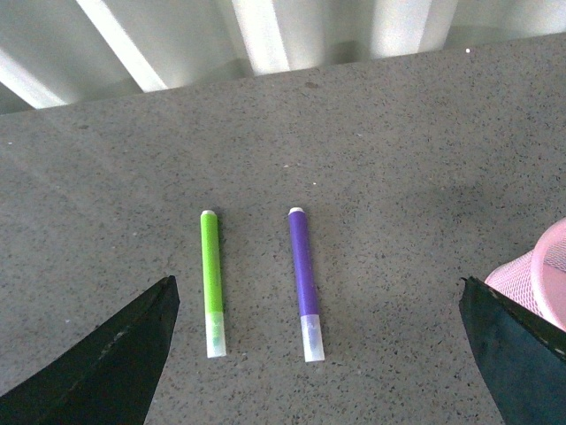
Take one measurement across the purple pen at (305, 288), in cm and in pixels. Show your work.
Real size: about 13.1 cm
Endpoints: (295, 207), (315, 360)
Apparent size = sqrt((315 - 295)^2 + (360 - 207)^2) = 154 px
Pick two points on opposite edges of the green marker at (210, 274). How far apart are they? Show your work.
Real size: about 13.1 cm
Endpoints: (207, 210), (216, 356)
Apparent size = sqrt((216 - 207)^2 + (356 - 210)^2) = 146 px
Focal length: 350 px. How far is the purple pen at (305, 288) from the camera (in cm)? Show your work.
Depth = focal length * real size / apparent size = 350 * 13.1 / 154 = 29.8 cm
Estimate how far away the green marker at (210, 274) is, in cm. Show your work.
Depth = focal length * real size / apparent size = 350 * 13.1 / 146 = 31.4 cm
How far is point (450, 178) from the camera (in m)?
0.328
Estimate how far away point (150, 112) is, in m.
0.426
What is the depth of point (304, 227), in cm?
32.1
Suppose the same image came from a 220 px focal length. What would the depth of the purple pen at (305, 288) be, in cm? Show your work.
Depth = focal length * real size / apparent size = 220 * 13.1 / 154 = 18.7 cm
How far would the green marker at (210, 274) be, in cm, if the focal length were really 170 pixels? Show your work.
Depth = focal length * real size / apparent size = 170 * 13.1 / 146 = 15.3 cm
